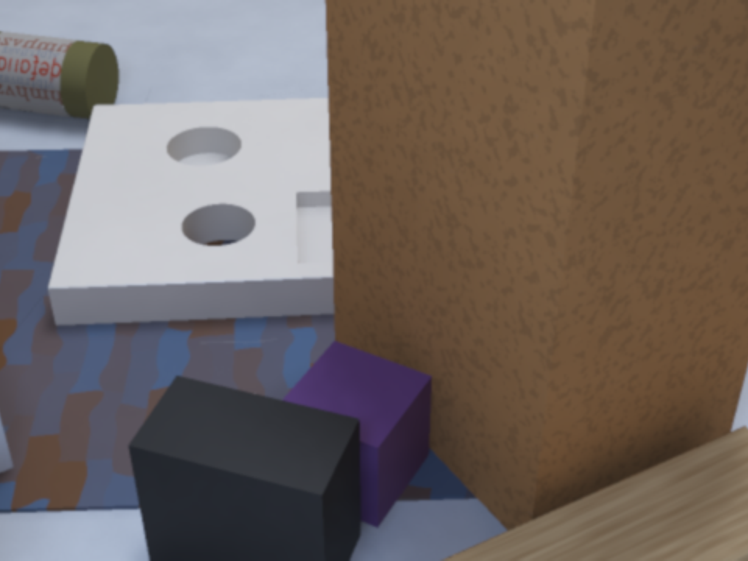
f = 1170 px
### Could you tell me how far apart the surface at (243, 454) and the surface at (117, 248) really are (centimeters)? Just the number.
18.0

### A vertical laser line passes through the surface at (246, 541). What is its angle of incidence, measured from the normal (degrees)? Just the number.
90

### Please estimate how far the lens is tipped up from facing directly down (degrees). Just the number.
52

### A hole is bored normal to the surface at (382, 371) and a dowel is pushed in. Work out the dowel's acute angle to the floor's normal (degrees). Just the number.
0

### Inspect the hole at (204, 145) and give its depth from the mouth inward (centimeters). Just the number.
1.6

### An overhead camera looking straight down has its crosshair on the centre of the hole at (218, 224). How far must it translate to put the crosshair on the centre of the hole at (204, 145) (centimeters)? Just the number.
7.0

